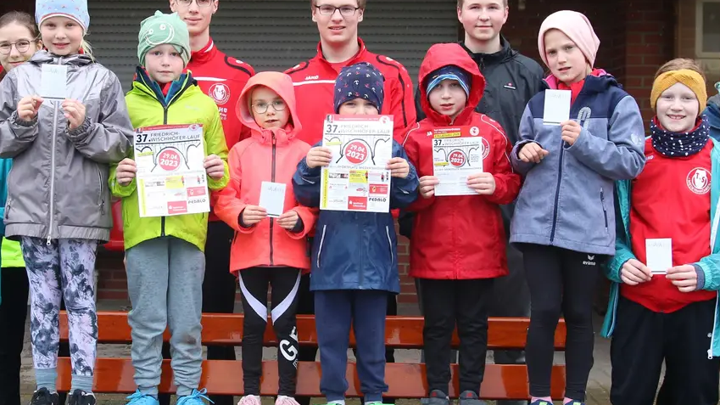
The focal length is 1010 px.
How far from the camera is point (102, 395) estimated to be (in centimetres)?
691

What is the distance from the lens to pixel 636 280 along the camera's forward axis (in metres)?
4.01

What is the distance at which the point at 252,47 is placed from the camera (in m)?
9.17

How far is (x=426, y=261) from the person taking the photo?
4367mm

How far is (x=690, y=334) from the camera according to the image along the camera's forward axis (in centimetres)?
406

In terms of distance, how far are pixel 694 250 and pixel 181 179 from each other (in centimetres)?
207

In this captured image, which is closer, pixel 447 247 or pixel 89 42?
pixel 447 247

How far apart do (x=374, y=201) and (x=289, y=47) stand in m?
5.33

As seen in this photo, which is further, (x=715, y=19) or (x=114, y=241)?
(x=715, y=19)

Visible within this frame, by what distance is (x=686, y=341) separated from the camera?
4.07m

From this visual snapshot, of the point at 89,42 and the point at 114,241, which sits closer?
the point at 114,241

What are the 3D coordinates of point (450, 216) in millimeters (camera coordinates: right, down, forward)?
(391, 58, 4340)

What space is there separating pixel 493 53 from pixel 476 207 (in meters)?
0.80

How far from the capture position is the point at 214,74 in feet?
16.0

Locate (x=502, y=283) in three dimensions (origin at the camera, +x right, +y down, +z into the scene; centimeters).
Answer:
(71, 40, 499)

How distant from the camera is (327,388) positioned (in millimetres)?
4340

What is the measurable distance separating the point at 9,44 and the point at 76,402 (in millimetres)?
1895

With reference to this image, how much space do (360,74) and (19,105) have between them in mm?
1383

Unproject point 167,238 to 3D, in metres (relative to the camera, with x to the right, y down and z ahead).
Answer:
(-0.82, 0.15, 4.28)

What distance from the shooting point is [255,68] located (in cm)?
925

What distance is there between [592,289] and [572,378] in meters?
0.38
